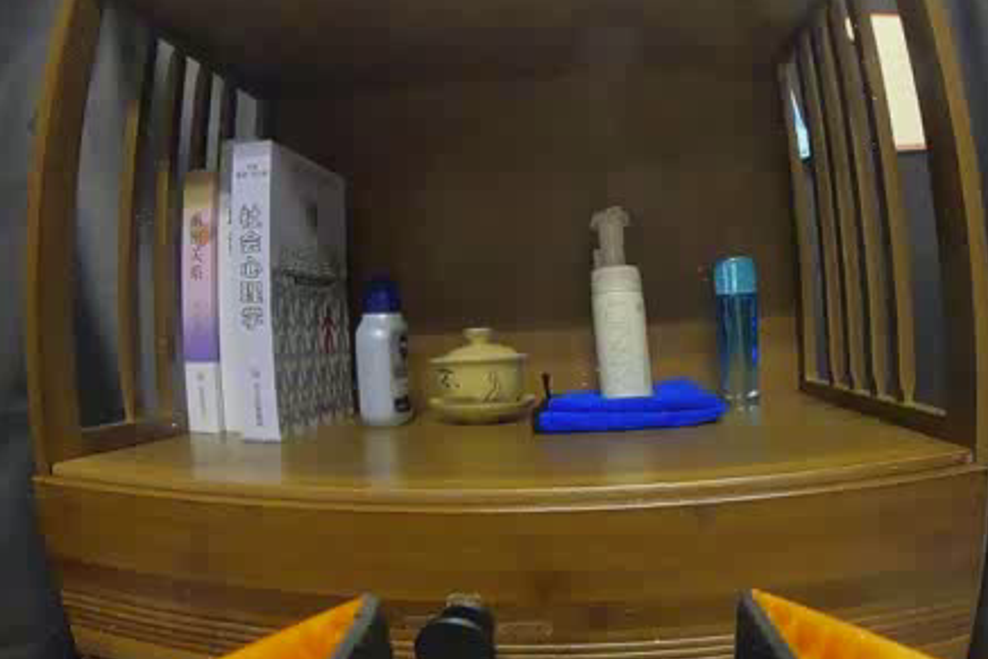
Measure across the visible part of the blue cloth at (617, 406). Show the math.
Real size ~ 15.3 cm
Endpoints: (539, 412), (722, 399)
Size in the image = sqrt((722 - 539)**2 + (412 - 399)**2) = 183 px
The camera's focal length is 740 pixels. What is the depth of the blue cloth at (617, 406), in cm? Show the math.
Distance = focal length * real size / size in the image = 740 * 15.3 / 183 = 61.9 cm
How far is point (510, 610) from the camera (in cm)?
34.5
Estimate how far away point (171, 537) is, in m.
0.36
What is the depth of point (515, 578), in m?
0.35
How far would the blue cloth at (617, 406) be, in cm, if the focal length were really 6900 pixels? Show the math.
Distance = focal length * real size / size in the image = 6900 * 15.3 / 183 = 576.9 cm
